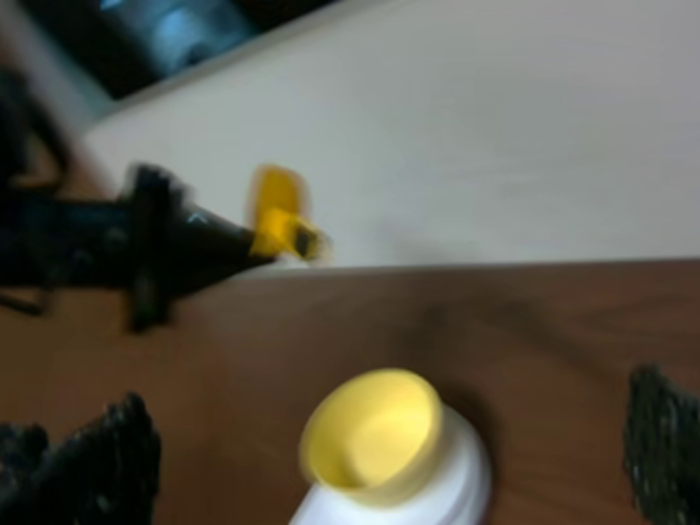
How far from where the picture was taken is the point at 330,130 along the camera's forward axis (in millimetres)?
644

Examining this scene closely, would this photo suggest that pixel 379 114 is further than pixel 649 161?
Yes

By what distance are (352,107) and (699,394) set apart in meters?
0.481

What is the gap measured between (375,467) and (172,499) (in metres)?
0.265

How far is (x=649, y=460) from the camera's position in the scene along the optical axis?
8.2cm

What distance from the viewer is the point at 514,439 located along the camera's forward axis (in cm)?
41.2

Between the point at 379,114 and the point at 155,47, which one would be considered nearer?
the point at 379,114

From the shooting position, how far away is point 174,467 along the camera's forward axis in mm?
569

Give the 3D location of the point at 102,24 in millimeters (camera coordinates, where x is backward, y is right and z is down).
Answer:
(-773, -395, -382)

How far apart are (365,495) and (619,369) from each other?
0.260 metres

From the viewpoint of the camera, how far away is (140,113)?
2.661ft

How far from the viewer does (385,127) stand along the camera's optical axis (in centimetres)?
60.0

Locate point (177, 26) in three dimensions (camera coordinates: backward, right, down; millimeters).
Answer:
(-703, -252, -346)

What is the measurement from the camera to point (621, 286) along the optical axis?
507 millimetres

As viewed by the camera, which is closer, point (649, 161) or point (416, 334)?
point (649, 161)

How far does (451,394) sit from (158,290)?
1.035 ft

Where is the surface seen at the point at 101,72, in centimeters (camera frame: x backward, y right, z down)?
(-83.9, -43.0, -33.1)

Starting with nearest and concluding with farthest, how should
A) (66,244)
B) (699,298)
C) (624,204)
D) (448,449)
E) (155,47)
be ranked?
(66,244) < (448,449) < (699,298) < (624,204) < (155,47)

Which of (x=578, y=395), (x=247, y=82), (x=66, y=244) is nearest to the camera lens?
(x=66, y=244)

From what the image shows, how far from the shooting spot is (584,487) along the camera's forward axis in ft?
1.160

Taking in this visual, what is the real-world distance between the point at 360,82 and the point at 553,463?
46.1 cm

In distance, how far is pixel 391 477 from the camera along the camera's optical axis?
346mm

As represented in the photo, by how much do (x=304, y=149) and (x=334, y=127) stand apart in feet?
0.224
